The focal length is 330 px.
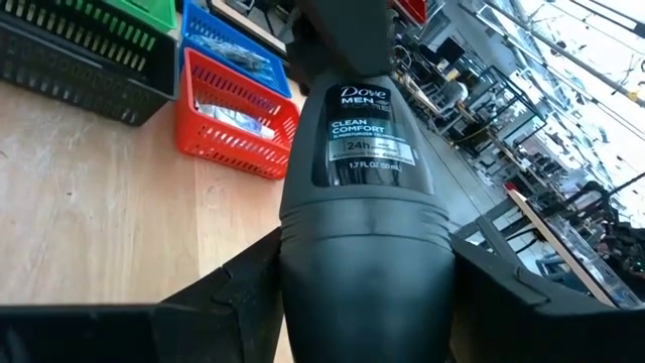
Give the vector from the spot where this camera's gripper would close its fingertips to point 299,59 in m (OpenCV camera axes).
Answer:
(-0.024, -0.084, 0.061)

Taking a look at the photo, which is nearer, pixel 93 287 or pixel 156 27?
pixel 93 287

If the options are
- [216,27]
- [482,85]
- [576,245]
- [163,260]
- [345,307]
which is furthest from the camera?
[482,85]

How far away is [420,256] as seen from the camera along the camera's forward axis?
0.078 metres

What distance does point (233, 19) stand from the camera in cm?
60.9

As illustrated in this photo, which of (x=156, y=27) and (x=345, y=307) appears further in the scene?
(x=156, y=27)

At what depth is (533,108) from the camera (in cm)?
407.8

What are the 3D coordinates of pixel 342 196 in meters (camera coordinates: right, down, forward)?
(0.004, 0.003, 0.082)

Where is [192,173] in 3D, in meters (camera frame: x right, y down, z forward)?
(-0.125, -0.010, 0.309)

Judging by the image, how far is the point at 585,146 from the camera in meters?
3.861

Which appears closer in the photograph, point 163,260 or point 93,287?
point 93,287

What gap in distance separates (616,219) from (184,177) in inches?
107.95

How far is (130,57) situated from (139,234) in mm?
200

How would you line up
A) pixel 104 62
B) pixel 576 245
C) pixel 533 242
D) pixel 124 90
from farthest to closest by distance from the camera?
pixel 533 242
pixel 576 245
pixel 104 62
pixel 124 90

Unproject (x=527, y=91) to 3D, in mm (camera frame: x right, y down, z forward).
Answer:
(2627, -1207, 4201)

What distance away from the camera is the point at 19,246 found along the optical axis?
7.21 inches

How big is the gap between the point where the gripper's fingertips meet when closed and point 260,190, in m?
0.267

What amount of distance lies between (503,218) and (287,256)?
264.1cm

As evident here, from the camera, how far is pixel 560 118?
3.991m

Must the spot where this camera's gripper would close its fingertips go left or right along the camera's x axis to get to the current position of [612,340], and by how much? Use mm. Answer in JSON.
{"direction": "right", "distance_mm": 28}

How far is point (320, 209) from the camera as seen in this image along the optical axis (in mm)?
82

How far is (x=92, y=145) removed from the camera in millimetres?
254

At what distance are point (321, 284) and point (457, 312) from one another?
0.036 m

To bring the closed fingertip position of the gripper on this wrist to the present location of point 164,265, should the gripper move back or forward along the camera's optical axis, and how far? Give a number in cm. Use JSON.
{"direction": "forward", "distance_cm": 12.3}

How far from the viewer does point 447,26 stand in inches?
186.86

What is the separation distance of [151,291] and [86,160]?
0.113m

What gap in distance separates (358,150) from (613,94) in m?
4.960
